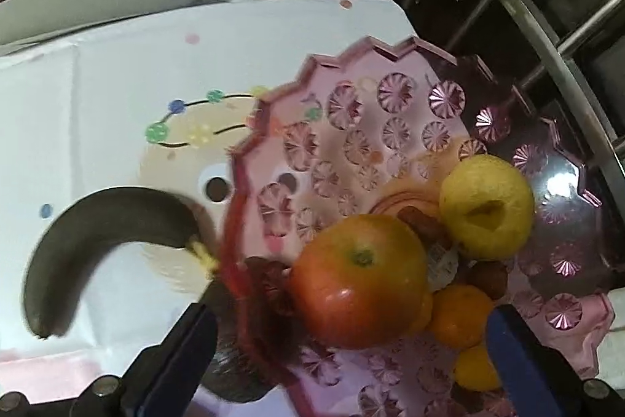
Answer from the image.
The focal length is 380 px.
which way does the red apple at column 357, row 283 need to move to get to the orange at column 459, row 313? left or right?
Right
is a 100 mm opening between the fingers too small for the red apple at column 357, row 283? Yes or no?
No
